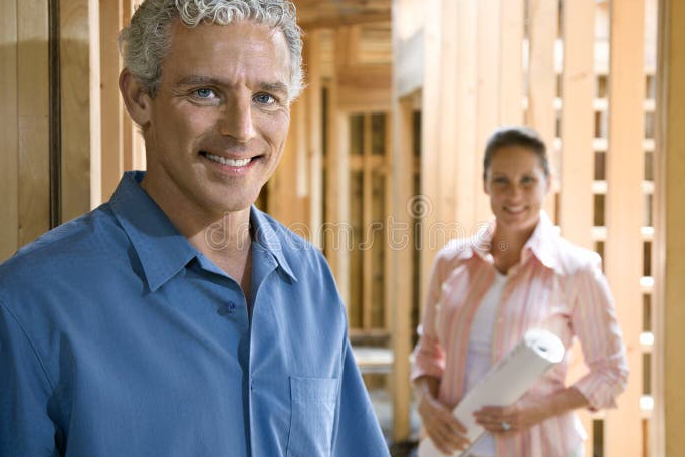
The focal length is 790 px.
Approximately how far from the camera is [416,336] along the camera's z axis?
792 centimetres

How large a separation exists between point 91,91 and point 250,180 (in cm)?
53

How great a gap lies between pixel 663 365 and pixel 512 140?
0.79 metres

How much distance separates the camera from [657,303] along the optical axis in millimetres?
2160

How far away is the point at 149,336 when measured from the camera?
106cm

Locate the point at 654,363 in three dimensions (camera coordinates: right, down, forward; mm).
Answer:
(873, 377, 2199)

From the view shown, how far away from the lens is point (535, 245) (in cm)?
230

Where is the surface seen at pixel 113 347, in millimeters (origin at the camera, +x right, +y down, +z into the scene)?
(-295, 153, 1028)

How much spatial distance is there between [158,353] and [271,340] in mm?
182

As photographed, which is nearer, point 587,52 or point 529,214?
point 529,214

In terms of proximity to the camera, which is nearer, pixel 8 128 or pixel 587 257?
pixel 8 128

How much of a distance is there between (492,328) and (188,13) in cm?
150

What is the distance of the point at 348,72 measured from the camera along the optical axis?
24.5ft

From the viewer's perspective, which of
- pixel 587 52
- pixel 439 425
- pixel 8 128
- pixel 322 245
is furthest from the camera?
pixel 322 245

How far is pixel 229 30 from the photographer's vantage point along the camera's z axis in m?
1.12

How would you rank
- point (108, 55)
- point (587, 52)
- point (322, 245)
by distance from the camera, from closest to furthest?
point (108, 55), point (587, 52), point (322, 245)

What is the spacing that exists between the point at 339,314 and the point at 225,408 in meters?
0.31

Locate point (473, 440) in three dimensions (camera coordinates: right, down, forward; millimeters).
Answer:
(370, 598, 2229)

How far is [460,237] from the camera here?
13.0 feet

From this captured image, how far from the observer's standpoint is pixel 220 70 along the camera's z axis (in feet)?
3.66

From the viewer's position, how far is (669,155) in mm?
2054

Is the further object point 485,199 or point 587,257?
point 485,199

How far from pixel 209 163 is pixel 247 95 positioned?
11 centimetres
